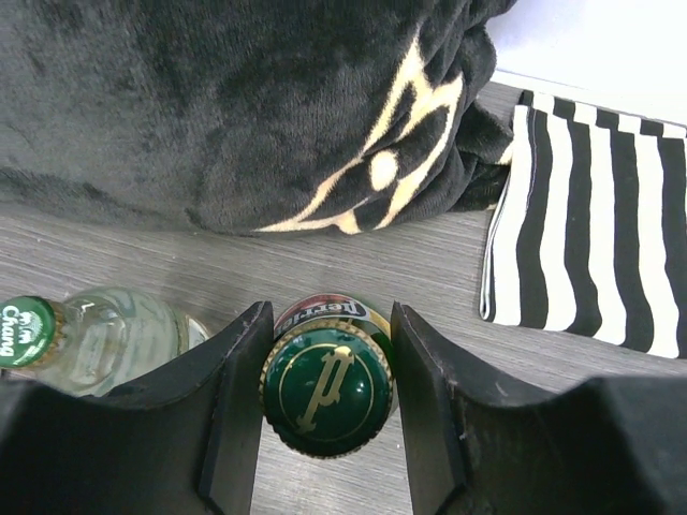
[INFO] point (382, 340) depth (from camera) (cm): 13.9
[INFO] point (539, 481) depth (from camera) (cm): 4.7
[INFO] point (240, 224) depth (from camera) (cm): 24.2
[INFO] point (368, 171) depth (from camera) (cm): 24.6
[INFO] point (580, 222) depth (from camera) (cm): 33.0
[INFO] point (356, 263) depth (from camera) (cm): 33.3
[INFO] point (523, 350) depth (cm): 31.1
